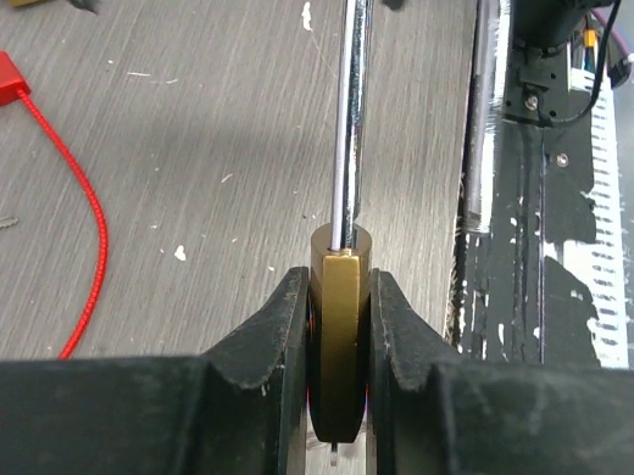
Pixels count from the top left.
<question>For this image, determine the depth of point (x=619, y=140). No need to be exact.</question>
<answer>0.40 m.</answer>
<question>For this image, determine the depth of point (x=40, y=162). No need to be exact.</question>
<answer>0.35 m.</answer>
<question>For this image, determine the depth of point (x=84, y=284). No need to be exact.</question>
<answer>0.32 m.</answer>
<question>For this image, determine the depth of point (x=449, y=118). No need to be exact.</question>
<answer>0.39 m.</answer>
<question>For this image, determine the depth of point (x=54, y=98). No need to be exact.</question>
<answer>0.37 m.</answer>
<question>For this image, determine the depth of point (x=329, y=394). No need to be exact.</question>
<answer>0.11 m.</answer>
